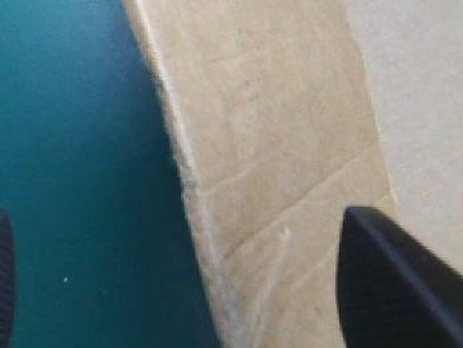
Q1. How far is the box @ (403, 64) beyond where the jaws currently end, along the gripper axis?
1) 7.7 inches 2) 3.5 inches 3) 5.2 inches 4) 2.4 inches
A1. 3) 5.2 inches

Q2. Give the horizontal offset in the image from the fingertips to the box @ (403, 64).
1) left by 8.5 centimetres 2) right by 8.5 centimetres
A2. 2) right by 8.5 centimetres

